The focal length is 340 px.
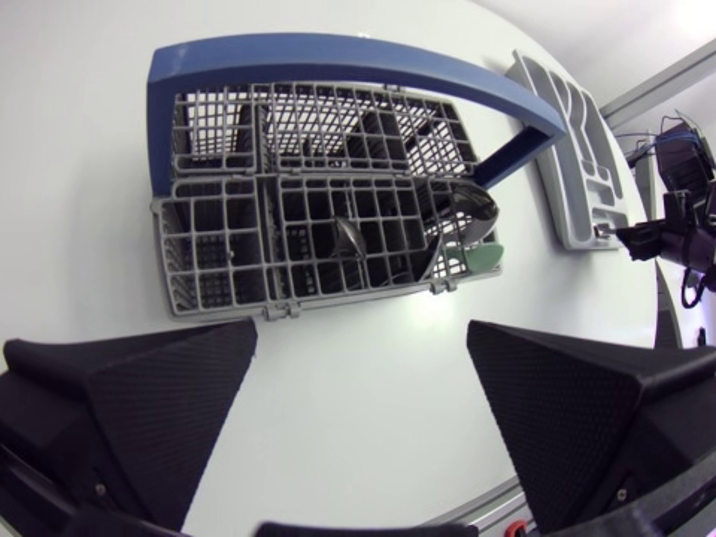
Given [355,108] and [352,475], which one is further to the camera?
[352,475]

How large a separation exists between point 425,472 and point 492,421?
0.103 metres

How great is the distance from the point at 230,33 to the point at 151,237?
10.48 inches

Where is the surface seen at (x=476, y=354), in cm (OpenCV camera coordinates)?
(3.8, 2.8, 10.2)

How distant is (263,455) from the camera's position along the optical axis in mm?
252

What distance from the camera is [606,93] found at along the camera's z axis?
35.58 inches

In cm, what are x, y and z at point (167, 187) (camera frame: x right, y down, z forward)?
(-9.5, -3.9, 14.6)

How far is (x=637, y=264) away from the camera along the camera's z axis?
1.944 ft

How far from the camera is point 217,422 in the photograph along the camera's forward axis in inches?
3.16

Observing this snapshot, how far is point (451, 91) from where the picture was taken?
0.114 metres

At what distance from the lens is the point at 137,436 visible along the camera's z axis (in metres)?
0.048

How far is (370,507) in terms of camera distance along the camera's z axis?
275mm

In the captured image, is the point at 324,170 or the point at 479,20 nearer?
the point at 324,170

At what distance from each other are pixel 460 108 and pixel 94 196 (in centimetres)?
46.7

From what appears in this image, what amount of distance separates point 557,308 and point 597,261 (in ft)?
0.581

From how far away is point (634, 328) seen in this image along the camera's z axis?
535 millimetres

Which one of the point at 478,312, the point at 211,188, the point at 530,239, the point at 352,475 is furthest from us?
the point at 530,239
